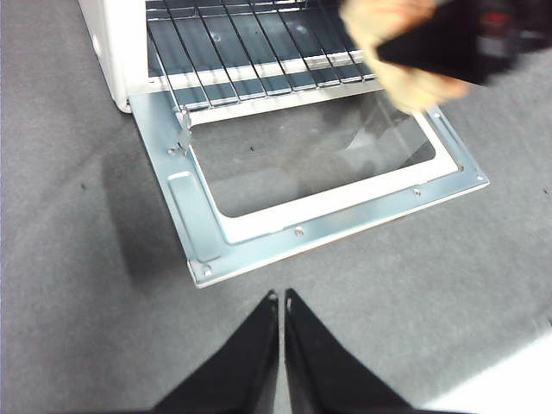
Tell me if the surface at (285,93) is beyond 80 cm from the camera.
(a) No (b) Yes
a
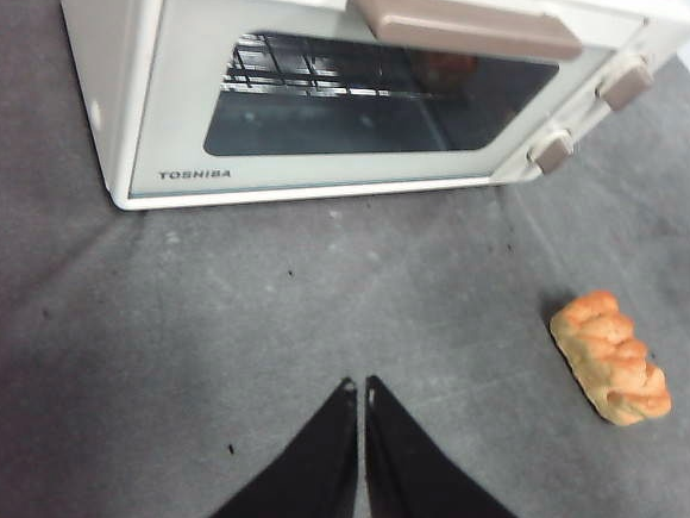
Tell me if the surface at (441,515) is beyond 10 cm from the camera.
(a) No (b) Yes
a
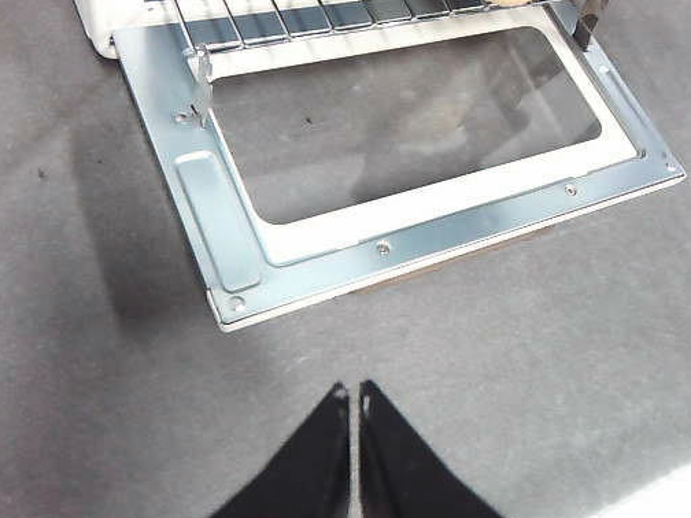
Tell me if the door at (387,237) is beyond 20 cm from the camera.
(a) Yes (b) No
a
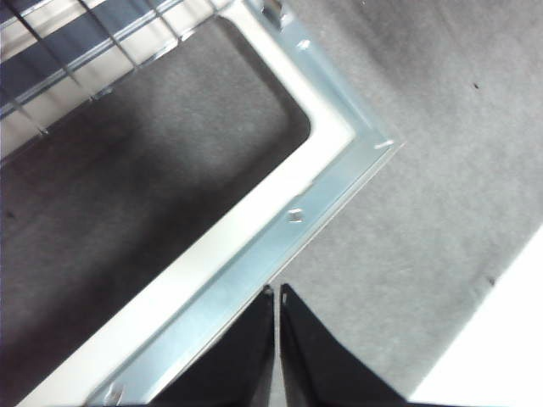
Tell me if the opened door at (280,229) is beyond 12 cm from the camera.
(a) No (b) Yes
b
